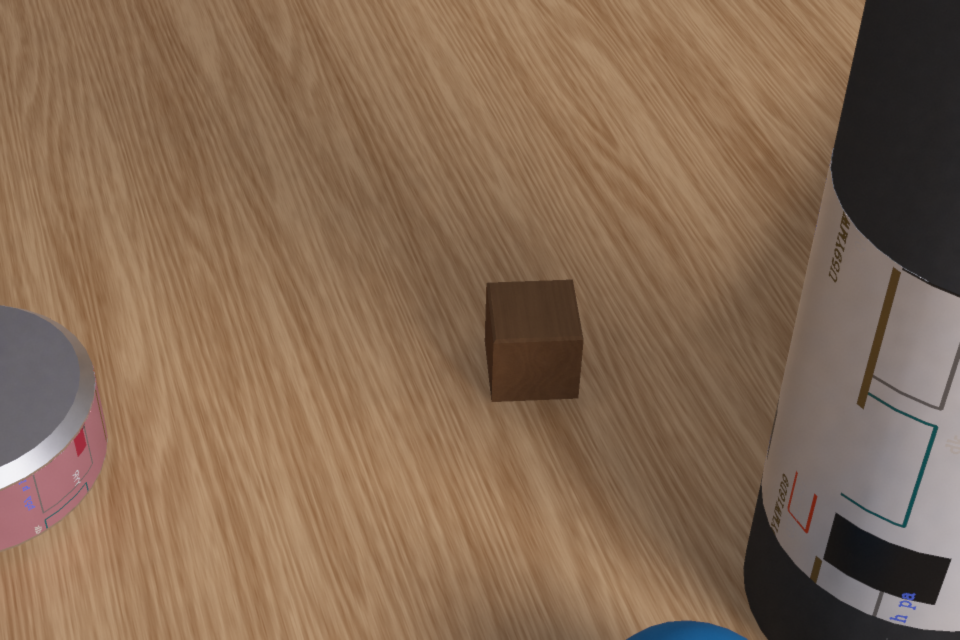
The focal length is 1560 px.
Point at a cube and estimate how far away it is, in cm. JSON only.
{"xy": [533, 340], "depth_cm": 50.9}
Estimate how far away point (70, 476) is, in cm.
47.7
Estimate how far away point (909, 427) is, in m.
0.371
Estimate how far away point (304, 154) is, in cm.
62.6
